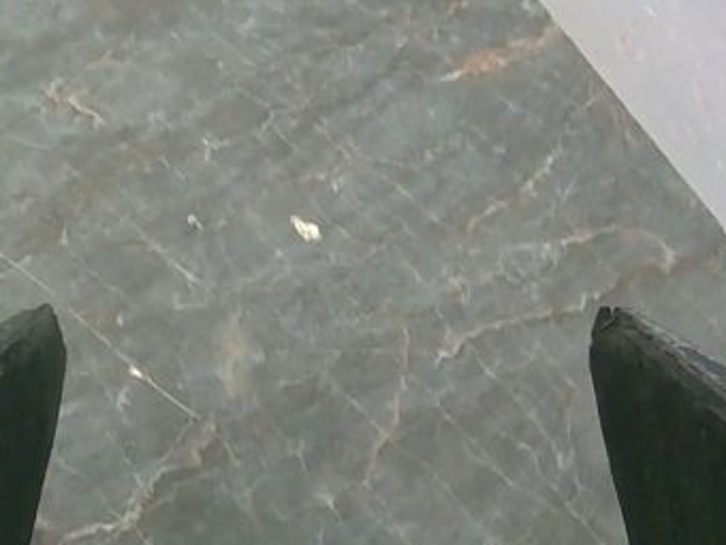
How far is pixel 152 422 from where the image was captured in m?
0.237

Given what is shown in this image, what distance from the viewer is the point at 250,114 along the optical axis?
12.01 inches

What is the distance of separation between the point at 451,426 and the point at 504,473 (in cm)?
1.9

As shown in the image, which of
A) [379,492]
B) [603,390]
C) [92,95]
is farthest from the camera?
[92,95]

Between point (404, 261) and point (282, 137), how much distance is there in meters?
0.059

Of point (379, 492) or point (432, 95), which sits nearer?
point (379, 492)

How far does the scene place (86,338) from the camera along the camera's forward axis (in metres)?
0.245

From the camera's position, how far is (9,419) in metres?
0.122

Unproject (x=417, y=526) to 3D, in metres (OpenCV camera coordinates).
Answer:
(0.014, 0.065, 0.240)

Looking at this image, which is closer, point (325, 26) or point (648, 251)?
point (648, 251)

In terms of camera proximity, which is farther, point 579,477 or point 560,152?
point 560,152

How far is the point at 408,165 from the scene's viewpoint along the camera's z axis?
12.21 inches

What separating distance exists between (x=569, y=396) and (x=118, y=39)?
188 mm

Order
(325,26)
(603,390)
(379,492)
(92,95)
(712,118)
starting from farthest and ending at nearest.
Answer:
(712,118) → (325,26) → (92,95) → (379,492) → (603,390)

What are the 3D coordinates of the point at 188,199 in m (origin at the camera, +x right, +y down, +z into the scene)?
(-0.053, -0.022, 0.279)

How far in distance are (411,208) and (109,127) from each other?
0.099m

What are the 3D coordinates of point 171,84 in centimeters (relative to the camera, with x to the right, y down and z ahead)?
(-6.4, -6.3, 30.4)

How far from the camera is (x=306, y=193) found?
0.292m

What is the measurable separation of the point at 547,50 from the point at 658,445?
272 mm

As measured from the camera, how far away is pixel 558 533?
25.0 centimetres

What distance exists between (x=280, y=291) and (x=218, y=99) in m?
0.077

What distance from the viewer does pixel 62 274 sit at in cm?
25.4

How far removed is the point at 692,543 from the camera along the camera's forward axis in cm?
11.0
